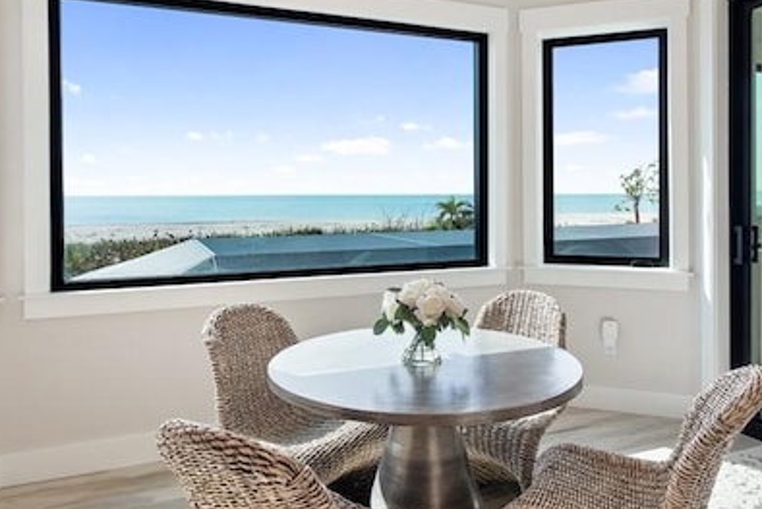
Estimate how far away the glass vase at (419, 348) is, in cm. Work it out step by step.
Edge pixels: (407, 346), (439, 363)
True size ≈ 12.4 cm
Size in pixels = √((439 - 407)² + (363 - 346)²) = 36 px
Focal length ≈ 680 px
Distance from the camera = focal length × true size / size in pixels = 680 × 12.4 / 36 = 234.2 cm
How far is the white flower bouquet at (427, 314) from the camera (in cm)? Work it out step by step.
Edge pixels: (372, 328), (471, 328)
True size ≈ 31.9 cm
Size in pixels = 471 - 372 = 99 px
Distance from the camera = focal length × true size / size in pixels = 680 × 31.9 / 99 = 219.1 cm
